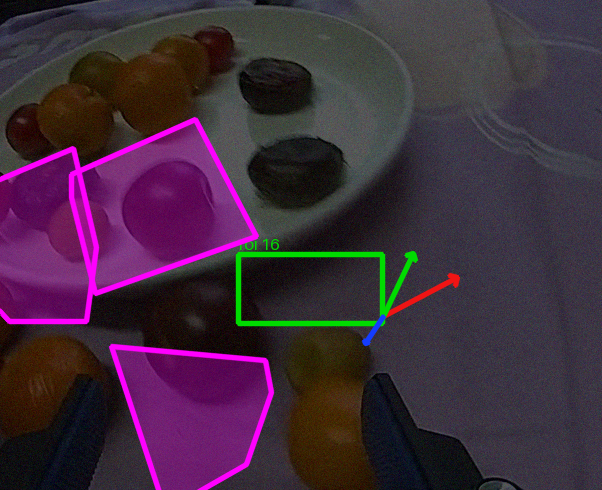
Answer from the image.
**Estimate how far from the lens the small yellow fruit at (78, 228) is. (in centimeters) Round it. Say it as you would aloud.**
twenty-two centimetres

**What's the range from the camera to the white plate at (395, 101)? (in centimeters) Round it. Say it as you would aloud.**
twenty-seven centimetres

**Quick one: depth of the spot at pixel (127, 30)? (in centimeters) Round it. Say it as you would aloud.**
thirty-six centimetres

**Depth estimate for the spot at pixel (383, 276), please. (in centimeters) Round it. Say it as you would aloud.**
twenty-two centimetres

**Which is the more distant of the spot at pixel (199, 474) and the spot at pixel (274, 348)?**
the spot at pixel (274, 348)

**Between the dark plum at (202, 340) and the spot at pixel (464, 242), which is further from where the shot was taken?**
the spot at pixel (464, 242)

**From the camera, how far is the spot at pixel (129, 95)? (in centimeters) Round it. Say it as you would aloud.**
twenty-eight centimetres

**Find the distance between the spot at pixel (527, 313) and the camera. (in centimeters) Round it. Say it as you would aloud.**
twenty centimetres

